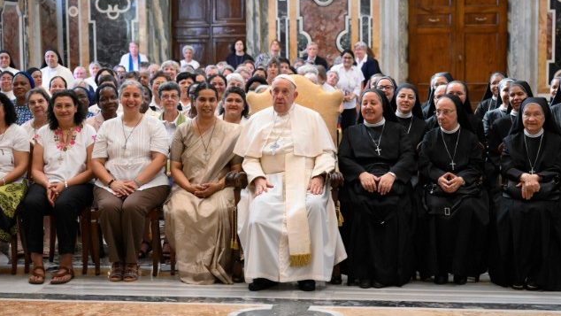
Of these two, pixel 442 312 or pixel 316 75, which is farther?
pixel 316 75

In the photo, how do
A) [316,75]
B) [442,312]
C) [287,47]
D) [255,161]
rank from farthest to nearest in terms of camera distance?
1. [287,47]
2. [316,75]
3. [255,161]
4. [442,312]

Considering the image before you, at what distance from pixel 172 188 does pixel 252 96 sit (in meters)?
0.84

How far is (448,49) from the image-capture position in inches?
547

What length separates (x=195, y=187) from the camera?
5.93 meters

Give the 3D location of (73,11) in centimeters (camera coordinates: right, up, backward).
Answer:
(-318, 224, -1395)

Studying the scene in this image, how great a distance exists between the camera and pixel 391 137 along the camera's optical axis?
19.4 feet

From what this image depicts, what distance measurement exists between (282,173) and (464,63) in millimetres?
8653

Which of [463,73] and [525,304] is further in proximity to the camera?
[463,73]

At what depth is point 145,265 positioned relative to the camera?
6.28 meters

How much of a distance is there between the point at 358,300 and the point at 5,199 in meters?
2.39

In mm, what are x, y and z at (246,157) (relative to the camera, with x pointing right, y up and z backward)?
(-220, 6, -5888)

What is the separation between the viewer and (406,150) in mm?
5882

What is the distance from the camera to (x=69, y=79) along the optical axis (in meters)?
11.7

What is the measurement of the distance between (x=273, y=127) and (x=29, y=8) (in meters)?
8.94

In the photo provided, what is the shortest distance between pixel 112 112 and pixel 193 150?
3.23ft

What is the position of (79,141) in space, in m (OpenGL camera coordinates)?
(-1.36, 0.11, -6.14)

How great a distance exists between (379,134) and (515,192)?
93 cm

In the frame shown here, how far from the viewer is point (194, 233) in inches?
229

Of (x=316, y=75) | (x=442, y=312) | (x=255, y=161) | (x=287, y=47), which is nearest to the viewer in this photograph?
(x=442, y=312)

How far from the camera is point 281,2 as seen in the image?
44.6ft

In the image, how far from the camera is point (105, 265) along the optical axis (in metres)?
6.26

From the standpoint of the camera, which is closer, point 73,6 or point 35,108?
point 35,108
